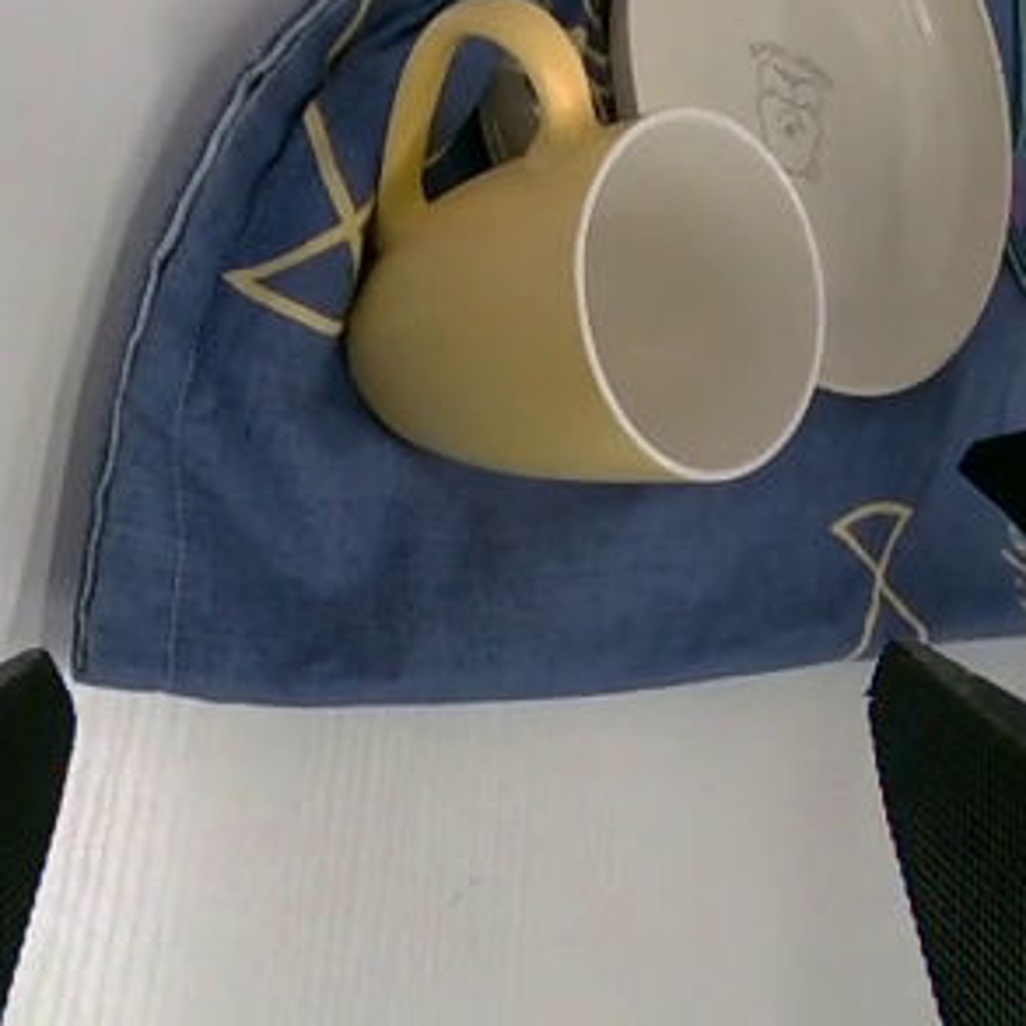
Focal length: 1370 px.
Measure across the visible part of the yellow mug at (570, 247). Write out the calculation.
Actual size ≈ 11.0 cm
Opposite edges: (376, 206), (824, 302)
Size in pixels = √((824 - 376)² + (302 - 206)²) = 458 px
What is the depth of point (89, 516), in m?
0.312
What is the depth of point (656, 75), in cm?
41.5
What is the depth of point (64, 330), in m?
0.310
